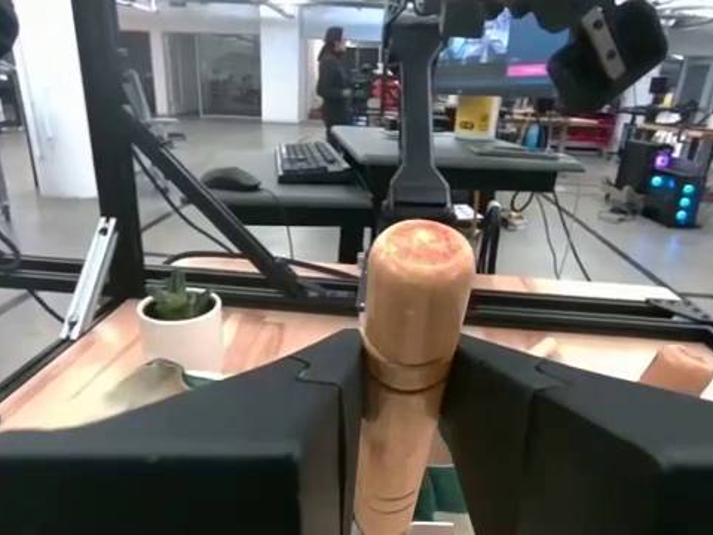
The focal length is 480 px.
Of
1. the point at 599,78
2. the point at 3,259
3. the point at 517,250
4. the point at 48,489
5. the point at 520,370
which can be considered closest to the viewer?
the point at 48,489

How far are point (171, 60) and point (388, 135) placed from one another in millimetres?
4325

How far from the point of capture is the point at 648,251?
3721mm

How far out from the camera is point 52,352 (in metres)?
0.50

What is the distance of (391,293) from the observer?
0.277 feet

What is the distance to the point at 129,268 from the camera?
610 mm

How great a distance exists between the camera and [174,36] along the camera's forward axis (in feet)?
15.19

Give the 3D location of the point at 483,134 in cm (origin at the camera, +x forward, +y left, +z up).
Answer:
(124.9, -32.9, 34.4)

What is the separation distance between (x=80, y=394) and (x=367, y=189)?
25.48 inches

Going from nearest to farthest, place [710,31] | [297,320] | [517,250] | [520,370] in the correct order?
[520,370]
[297,320]
[517,250]
[710,31]

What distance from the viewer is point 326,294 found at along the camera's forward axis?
0.61 metres

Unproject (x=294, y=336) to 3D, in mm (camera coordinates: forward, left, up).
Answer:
(556, 71, -80)

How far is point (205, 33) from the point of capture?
464.6 centimetres

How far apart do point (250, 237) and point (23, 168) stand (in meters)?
4.82

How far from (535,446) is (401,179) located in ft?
1.66

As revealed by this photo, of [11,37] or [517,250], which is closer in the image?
[11,37]

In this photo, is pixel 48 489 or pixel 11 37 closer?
pixel 48 489

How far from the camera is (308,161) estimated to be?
1084 mm

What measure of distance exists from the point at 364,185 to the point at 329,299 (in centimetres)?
42.5

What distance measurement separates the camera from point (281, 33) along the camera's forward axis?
15.173ft

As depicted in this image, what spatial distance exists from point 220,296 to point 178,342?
193mm

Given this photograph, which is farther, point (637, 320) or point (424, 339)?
point (637, 320)

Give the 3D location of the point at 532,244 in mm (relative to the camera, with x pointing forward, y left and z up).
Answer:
(3729, -1360, 178)
